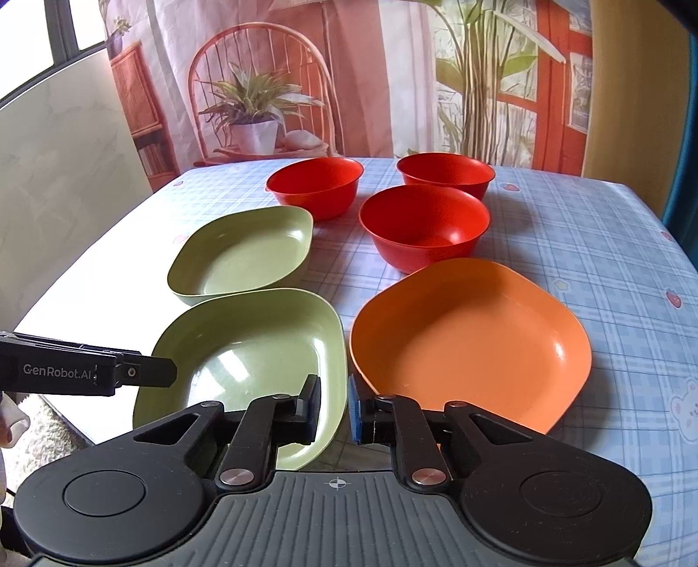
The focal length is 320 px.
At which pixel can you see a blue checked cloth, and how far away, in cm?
[610,261], 27.0 cm

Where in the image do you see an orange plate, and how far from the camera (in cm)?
[471, 336], 23.4 cm

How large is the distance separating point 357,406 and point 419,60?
24.59 inches

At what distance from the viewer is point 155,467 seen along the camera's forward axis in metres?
0.05

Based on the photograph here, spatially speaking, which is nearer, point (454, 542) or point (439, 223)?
point (454, 542)

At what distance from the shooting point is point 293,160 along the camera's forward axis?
58.2 centimetres

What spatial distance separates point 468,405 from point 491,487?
0.129 ft

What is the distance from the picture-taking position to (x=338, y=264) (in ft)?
1.06

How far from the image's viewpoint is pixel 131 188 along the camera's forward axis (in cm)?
104.5

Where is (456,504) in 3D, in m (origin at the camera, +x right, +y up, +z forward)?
(0.022, -0.037, 0.049)

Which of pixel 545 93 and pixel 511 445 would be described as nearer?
pixel 511 445

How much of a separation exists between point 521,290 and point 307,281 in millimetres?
192

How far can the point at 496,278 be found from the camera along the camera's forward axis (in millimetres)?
243

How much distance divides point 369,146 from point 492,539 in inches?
28.26

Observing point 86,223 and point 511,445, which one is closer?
point 511,445

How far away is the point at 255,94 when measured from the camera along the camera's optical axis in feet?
2.05

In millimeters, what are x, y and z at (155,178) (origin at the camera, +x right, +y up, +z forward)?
(-630, 441, 953)

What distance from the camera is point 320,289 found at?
301mm

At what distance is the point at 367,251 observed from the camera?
13.13 inches
